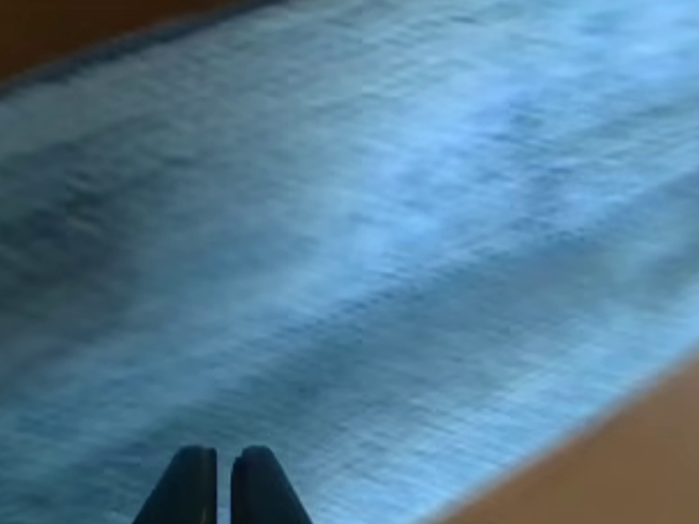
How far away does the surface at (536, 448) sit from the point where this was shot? 16.8 centimeters
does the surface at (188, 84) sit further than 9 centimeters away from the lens yes
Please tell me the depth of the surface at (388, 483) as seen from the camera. 14.7 centimeters
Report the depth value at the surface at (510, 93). 16.3 centimeters
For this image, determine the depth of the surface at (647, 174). 18.8 centimeters
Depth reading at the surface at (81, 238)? 11.1 centimeters
